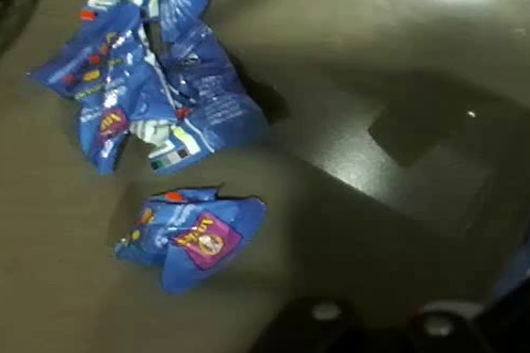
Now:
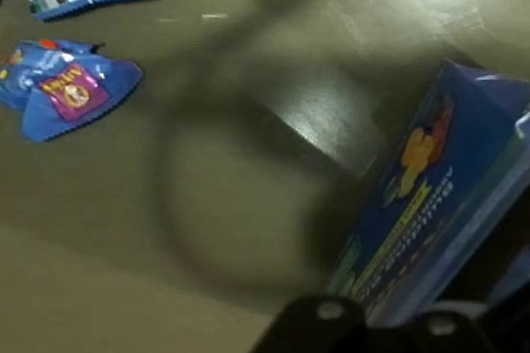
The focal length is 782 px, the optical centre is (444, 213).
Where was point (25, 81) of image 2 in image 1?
[160, 239]
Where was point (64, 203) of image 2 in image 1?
[206, 344]
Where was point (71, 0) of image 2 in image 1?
[194, 153]
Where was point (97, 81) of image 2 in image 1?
[228, 225]
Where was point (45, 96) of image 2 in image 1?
[181, 250]
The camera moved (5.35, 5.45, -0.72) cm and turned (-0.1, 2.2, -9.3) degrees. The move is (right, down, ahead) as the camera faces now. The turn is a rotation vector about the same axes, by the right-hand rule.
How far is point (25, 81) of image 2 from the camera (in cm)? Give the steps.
Same point in image 1: (160, 239)
Lens distortion: small
Corrected for the turn = (160, 239) rotated by (0.1, -2.2, 9.3) degrees = (125, 189)
Shift in y = 189 - 81 = 108 px
Pixels from centre = 189 - 213 = -24 px
Depth = (focal length * move down - pixels from centre * move ahead) / shift = (782 * 5.45 - (-24) * (-0.72)) / 108 = (4261.9 - 17.28) / 108 = 4244.62 / 108 = 39.3 cm
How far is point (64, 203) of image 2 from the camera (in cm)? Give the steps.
Same point in image 1: (206, 344)
Lens distortion: small
Corrected for the turn = (206, 344) rotated by (0.1, -2.2, 9.3) degrees = (155, 301)
Shift in y = 301 - 203 = 98 px
Pixels from centre = 301 - 213 = 88 px
Depth = (focal length * move down - pixels from centre * move ahead) / shift = (782 * 5.45 - 88 * (-0.72)) / 98 = (4261.9 - (-63.36)) / 98 = 4325.26 / 98 = 44.1 cm
